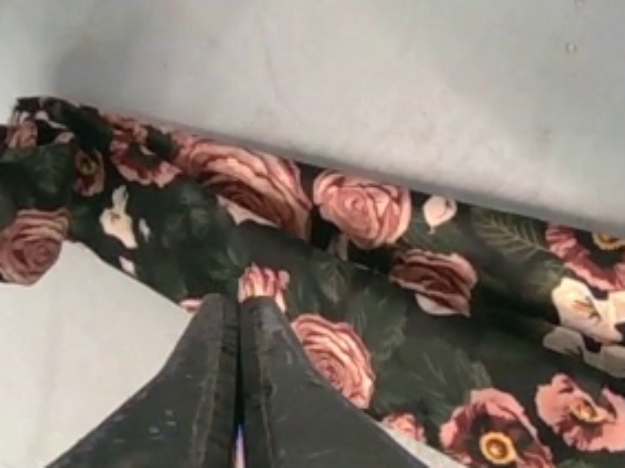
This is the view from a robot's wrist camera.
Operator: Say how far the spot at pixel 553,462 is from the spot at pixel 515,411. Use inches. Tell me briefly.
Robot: I'd say 0.5 in.
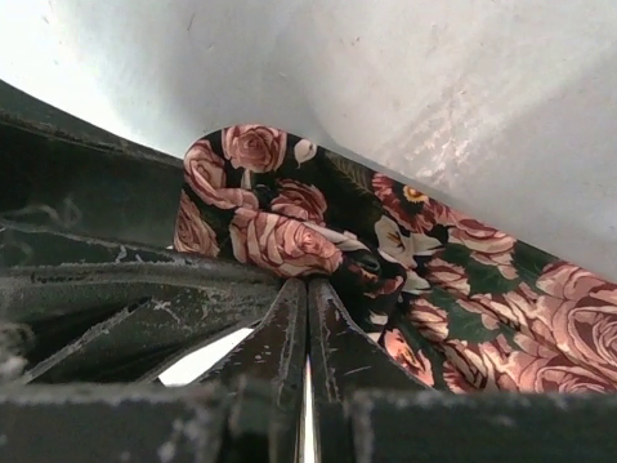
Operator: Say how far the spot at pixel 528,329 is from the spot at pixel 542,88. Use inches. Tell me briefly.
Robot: I'd say 2.1 in.
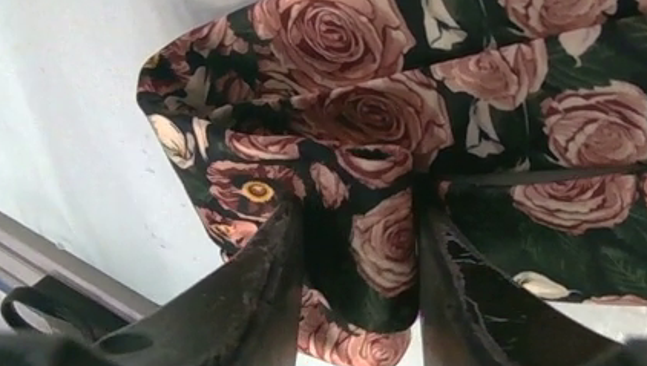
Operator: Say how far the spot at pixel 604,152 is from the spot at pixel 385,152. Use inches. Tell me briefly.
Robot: I'd say 1.6 in.
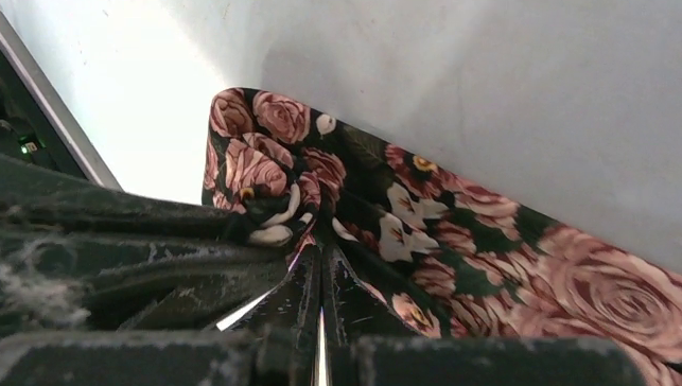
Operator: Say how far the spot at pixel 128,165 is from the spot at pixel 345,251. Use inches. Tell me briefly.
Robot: I'd say 5.7 in.
